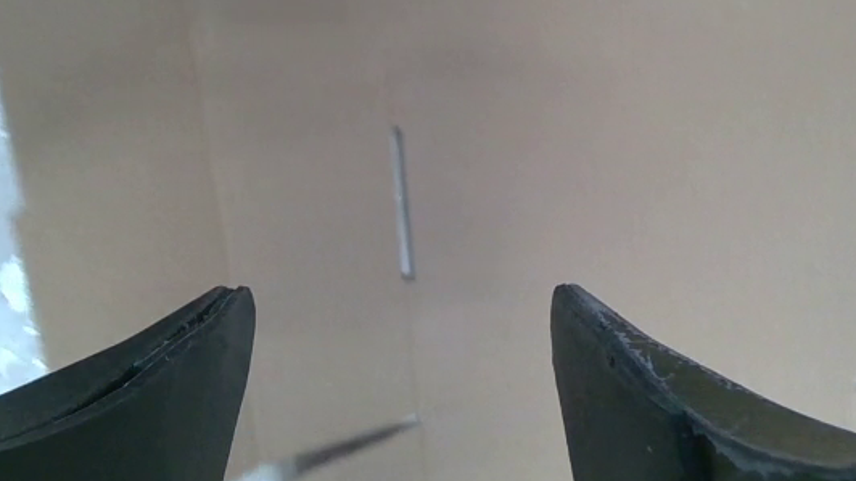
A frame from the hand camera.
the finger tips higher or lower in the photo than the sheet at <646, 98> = lower
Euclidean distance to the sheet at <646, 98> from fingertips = 7 inches
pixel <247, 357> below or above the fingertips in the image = below
